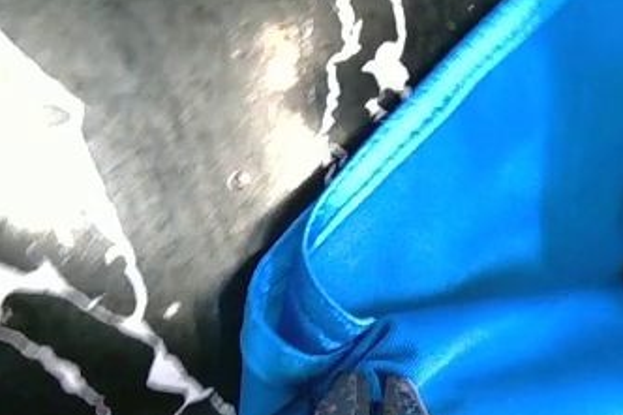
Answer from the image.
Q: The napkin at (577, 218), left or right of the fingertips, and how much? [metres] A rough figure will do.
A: About 0.05 meters right, I think.
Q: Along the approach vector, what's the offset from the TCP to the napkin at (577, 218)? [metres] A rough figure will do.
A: Approx. 0.06 meters.
